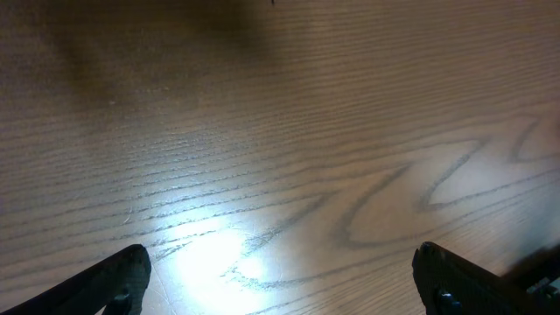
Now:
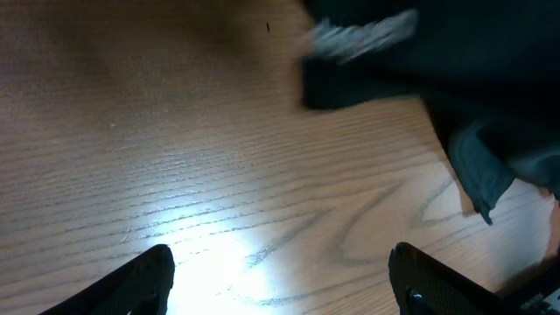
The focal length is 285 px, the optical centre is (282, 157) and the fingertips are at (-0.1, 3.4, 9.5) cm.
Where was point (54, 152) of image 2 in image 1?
[53, 130]
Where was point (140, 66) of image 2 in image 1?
[139, 40]
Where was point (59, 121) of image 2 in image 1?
[56, 98]
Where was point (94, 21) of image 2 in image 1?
out of view
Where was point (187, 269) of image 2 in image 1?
[191, 251]
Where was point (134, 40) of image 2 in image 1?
[132, 13]
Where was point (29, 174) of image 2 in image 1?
[27, 153]
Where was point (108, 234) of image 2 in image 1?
[110, 215]
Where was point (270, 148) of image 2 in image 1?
[275, 128]
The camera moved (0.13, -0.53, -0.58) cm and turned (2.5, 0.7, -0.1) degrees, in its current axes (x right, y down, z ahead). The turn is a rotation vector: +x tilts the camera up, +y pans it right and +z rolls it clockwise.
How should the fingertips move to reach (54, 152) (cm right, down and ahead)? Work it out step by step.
Same point in image 1: (53, 130)
Lens distortion: small
Without the rotation = (53, 130) rotated by (-2.5, -0.7, 0.1) degrees = (48, 142)
Disparity in y = 142 - 152 = -10 px
Pixels from centre = 142 - 157 = -15 px
Depth = (focal length × move down - pixels from centre × move ahead) / disparity = (285 × (-0.53) - (-15) × (-0.58)) / (-10) = (-151.05 - 8.7) / (-10) = -159.75 / (-10) = 16.0 cm
Right of the camera = (x - centre x) × depth / focal length = (54 - 282) × 16.0 / 285 = -12.8 cm
Down from the camera = (y - centre y) × depth / focal length = (152 - 157) × 16.0 / 285 = -0.3 cm
From the fingertips = (right, down, depth) - fingertips = (-12.8, -0.3, 16.0) - (-0.1, 3.4, 9.5) = (-12.7, -3.7, 6.5) cm
Is that point where the fingertips would close? no
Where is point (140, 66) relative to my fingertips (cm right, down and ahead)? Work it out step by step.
Same point in image 1: (139, 40)
Lens distortion: small
Without the rotation = (139, 40) rotated by (-2.5, -0.7, 0.1) degrees = (137, 53)
Disparity in y = 53 - 66 = -13 px
Pixels from centre = 53 - 157 = -104 px
Depth = (focal length × move down - pixels from centre × move ahead) / disparity = (285 × (-0.53) - (-104) × (-0.58)) / (-13) = (-151.05 - 60.32) / (-13) = -211.37 / (-13) = 16.3 cm
Right of the camera = (x - centre x) × depth / focal length = (140 - 282) × 16.3 / 285 = -8.1 cm
Down from the camera = (y - centre y) × depth / focal length = (66 - 157) × 16.3 / 285 = -5.2 cm
From the fingertips = (right, down, depth) - fingertips = (-8.1, -5.2, 16.3) - (-0.1, 3.4, 9.5) = (-8.0, -8.6, 6.8) cm
Is that point where the fingertips would close? no
